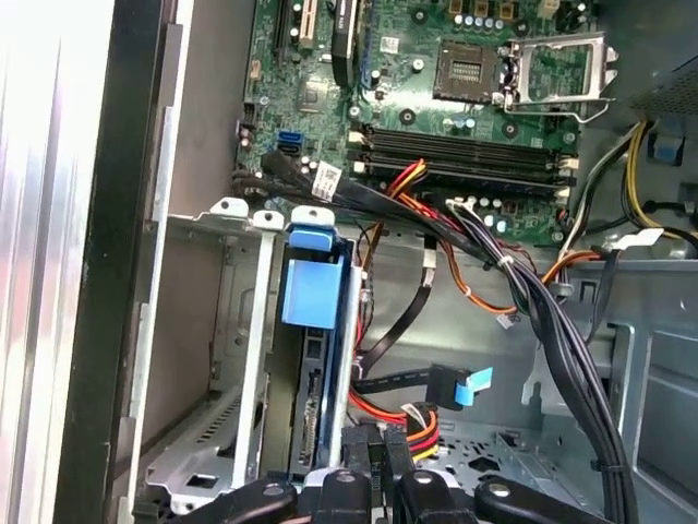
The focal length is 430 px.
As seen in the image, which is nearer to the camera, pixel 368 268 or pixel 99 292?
pixel 99 292

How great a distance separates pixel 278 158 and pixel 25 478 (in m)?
0.329

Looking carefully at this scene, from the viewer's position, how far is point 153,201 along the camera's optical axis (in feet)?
0.543

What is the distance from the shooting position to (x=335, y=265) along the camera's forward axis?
0.176 m

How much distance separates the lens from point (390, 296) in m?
0.330

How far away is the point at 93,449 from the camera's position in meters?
0.159

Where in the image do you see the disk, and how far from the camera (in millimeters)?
(313, 288), 175 millimeters

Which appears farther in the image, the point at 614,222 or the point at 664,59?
the point at 614,222

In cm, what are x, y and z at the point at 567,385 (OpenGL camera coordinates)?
(10.5, -5.7, -20.5)

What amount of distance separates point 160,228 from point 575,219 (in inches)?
10.71

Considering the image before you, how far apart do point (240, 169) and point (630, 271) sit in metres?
0.251

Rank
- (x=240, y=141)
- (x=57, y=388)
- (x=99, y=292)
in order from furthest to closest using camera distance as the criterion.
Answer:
(x=57, y=388) → (x=240, y=141) → (x=99, y=292)

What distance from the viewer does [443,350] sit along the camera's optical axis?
330 mm

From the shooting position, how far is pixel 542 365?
0.879ft

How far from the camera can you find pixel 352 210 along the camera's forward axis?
251mm

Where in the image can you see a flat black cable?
(441,386)

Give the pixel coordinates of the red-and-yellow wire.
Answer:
[422, 436]

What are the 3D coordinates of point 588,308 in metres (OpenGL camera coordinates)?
(0.147, -0.026, -0.262)

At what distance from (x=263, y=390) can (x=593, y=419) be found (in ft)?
0.501

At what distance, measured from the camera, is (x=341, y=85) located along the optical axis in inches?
11.34

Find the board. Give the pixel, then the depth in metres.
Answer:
[458,98], 0.311 metres
